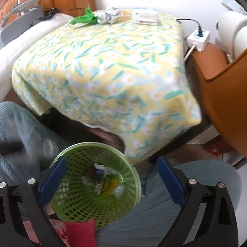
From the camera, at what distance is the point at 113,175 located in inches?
18.96

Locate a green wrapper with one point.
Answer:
(84, 18)

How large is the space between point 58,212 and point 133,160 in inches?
10.39

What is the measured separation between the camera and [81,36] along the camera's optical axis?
0.190 meters

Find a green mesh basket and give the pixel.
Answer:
(74, 201)

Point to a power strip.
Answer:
(198, 38)

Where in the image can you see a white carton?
(146,16)

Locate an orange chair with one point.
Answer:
(229, 106)

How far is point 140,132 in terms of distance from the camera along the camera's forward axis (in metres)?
0.175

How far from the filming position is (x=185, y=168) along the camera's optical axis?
164 millimetres

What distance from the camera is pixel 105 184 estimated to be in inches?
18.25

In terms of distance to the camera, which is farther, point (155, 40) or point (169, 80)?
point (155, 40)

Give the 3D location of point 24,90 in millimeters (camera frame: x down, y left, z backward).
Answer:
(-96, 270, -229)

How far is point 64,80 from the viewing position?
0.548 feet

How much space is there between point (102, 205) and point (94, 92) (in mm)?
484

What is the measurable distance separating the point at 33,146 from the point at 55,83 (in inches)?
6.37

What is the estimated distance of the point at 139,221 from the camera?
128mm

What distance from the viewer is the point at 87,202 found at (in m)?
0.395

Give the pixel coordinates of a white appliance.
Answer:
(235, 28)

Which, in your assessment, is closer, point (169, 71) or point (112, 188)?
point (169, 71)

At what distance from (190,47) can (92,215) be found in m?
0.641

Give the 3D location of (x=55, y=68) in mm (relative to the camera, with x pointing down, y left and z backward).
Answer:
(-93, 112, -156)

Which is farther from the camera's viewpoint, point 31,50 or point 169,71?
point 31,50
